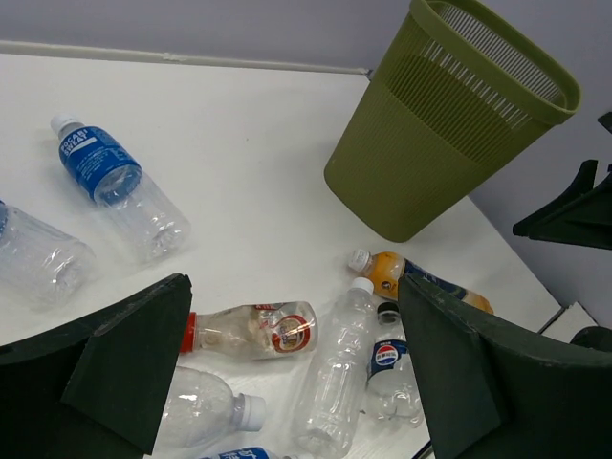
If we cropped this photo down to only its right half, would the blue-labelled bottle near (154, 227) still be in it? no
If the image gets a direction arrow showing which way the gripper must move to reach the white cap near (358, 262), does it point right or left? right
